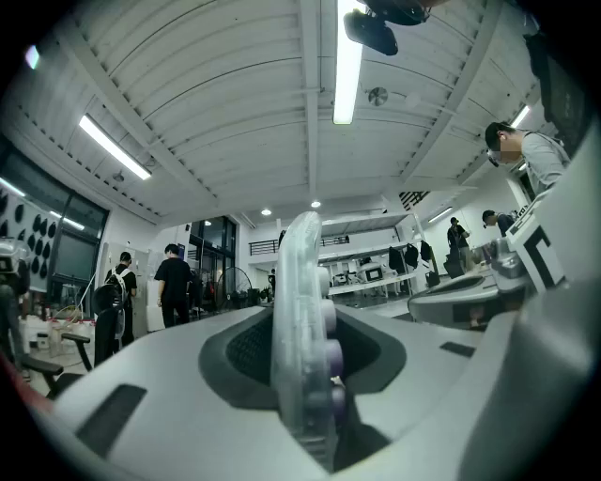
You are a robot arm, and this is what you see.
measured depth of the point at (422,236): 5.2 feet
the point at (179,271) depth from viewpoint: 5.6 feet
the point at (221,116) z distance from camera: 3.7 feet
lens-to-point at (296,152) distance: 6.0 feet
